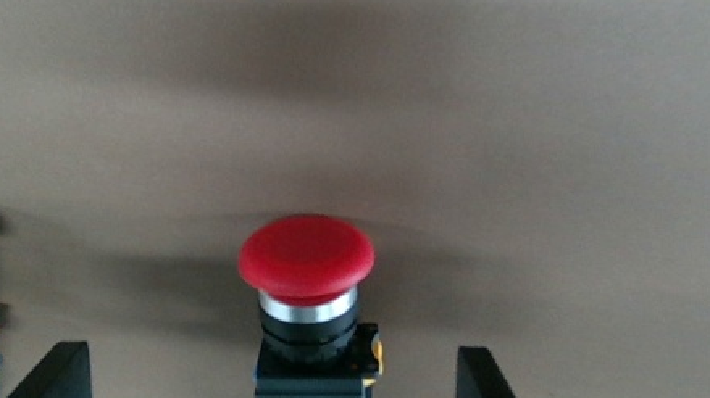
Question: Follow the gripper's pointing line: does it get within 1.2 centimeters of the red cap seen at <309, 258>? Yes or no?
Answer: no

Question: How much reach is still needed along the approach axis to get level with the red cap seen at <309, 258>?
Answer: Approx. 1.4 centimeters.

